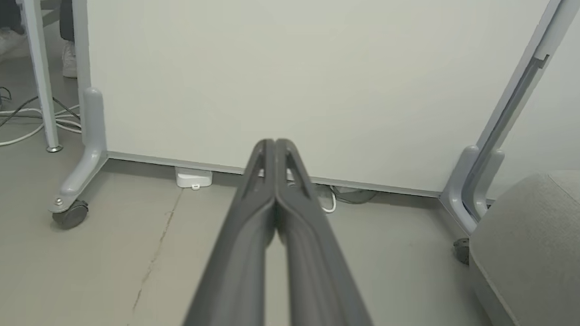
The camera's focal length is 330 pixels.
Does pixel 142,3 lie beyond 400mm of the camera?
Yep.
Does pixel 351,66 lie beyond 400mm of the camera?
Yep.
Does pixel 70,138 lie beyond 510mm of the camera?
Yep.
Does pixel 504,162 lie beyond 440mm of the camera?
Yep.
